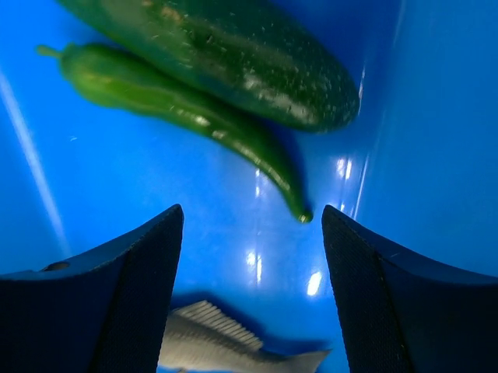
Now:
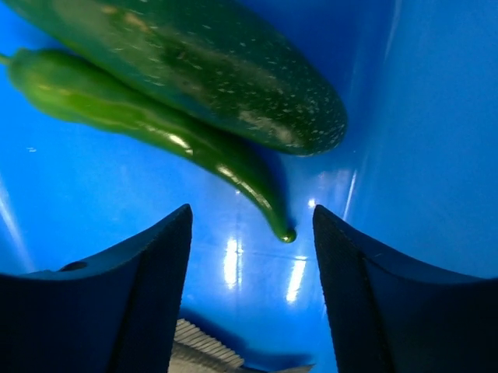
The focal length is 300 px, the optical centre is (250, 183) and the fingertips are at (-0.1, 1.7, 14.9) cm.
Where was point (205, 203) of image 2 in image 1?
[227, 185]
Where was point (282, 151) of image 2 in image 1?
[299, 128]
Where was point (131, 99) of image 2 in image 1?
[163, 84]
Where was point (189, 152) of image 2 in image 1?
[214, 133]
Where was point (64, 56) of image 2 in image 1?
[106, 49]
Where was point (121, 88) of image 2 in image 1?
[154, 74]
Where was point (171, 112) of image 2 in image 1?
[198, 94]
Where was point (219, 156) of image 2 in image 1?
[241, 136]
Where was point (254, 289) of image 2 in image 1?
[274, 272]
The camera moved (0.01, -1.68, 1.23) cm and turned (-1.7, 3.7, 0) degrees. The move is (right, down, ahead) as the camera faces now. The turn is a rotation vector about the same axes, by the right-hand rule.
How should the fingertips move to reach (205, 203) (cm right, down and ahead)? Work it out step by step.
Match in image 1: (227, 185)
Lens distortion: small
Corrected for the turn = (227, 185) rotated by (1.7, -3.7, 0) degrees = (207, 176)
Parallax in y = 176 - 203 = -27 px
Pixels from centre = 176 - 183 = -7 px
Depth = (focal length * move down - pixels from centre * move ahead) / parallax = (300 * (-1.68) - (-7) * 1.23) / (-27) = (-504 - (-8.61)) / (-27) = -495.39 / (-27) = 18.3 cm
Right of the camera = (x - centre x) * depth / focal length = (205 - 250) * 18.3 / 300 = -2.7 cm
Down from the camera = (y - centre y) * depth / focal length = (203 - 183) * 18.3 / 300 = 1.2 cm
From the fingertips = (right, down, depth) - fingertips = (-2.7, 1.2, 18.3) - (-0.1, 1.7, 14.9) = (-2.6, -0.5, 3.4) cm
Would closing now pinch that exact spot? no
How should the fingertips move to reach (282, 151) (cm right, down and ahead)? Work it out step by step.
Match in image 1: (299, 128)
Lens distortion: small
Corrected for the turn = (299, 128) rotated by (1.7, -3.7, 0) degrees = (280, 119)
Parallax in y = 119 - 151 = -32 px
Pixels from centre = 119 - 183 = -64 px
Depth = (focal length * move down - pixels from centre * move ahead) / parallax = (300 * (-1.68) - (-64) * 1.23) / (-32) = (-504 - (-78.72)) / (-32) = -425.28 / (-32) = 13.3 cm
Right of the camera = (x - centre x) * depth / focal length = (282 - 250) * 13.3 / 300 = 1.4 cm
Down from the camera = (y - centre y) * depth / focal length = (151 - 183) * 13.3 / 300 = -1.4 cm
From the fingertips = (right, down, depth) - fingertips = (1.4, -1.4, 13.3) - (-0.1, 1.7, 14.9) = (1.5, -3.1, -1.6) cm
Would closing now pinch that exact spot? no
